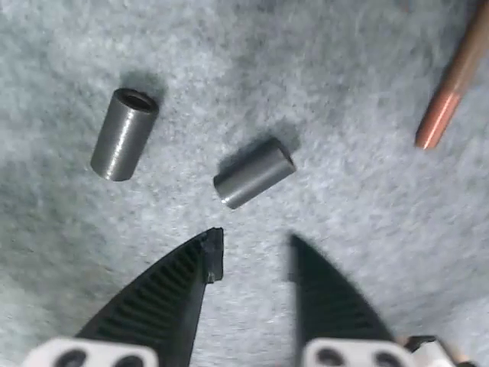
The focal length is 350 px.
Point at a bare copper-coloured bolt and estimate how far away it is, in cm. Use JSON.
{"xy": [451, 85], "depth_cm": 14.2}
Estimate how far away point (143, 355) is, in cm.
7.3
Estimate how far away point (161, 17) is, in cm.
12.7
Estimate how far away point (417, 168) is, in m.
0.17
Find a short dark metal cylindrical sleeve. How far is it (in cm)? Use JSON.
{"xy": [254, 172], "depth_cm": 15.8}
